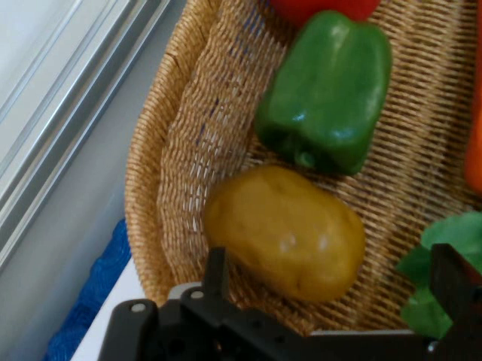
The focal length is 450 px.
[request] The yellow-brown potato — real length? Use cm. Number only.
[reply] 8.8
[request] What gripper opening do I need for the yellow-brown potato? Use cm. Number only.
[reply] 5.8
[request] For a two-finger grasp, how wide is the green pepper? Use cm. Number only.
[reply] 5.9
